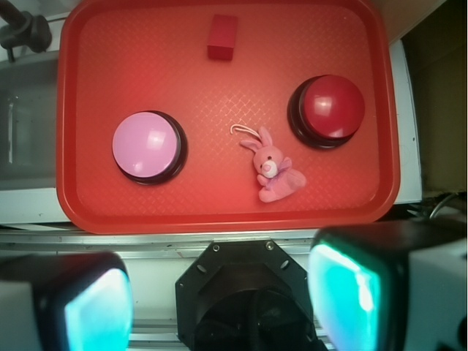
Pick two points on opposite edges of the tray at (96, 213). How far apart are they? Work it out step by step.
Actual size ≈ 42.1 cm
Edges: (57, 117), (395, 117)
Size in the image = 395 - 57 = 338 px
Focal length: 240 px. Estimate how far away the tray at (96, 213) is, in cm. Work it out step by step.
Distance from the camera = focal length · actual size / size in the image = 240 · 42.1 / 338 = 29.9 cm
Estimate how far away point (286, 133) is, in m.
0.300
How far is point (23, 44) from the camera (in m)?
0.288
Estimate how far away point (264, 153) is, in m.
0.276
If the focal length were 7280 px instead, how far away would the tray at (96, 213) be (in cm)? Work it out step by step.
Distance from the camera = focal length · actual size / size in the image = 7280 · 42.1 / 338 = 906.8 cm
